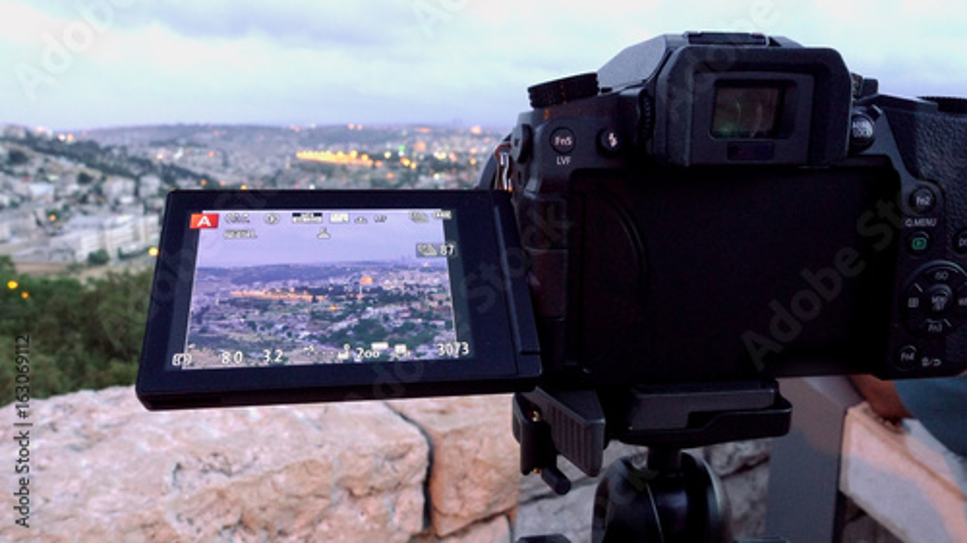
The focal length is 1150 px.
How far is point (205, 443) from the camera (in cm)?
39.2
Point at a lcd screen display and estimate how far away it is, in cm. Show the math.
Location: (322, 286)
Edges: (190, 298), (449, 283)
Apparent size = sqrt((449 - 190)**2 + (298 - 283)**2) = 259 px
Actual size ~ 6.1 cm
Depth = focal length * actual size / apparent size = 1150 * 6.1 / 259 = 27.1 cm
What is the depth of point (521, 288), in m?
0.273
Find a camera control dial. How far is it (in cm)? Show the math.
Location: (563, 91)
Edges: (530, 99), (596, 82)
Apparent size = sqrt((596 - 530)**2 + (99 - 82)**2) = 68 px
Actual size ~ 1.6 cm
Depth = focal length * actual size / apparent size = 1150 * 1.6 / 68 = 27.1 cm
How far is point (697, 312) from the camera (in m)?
0.289
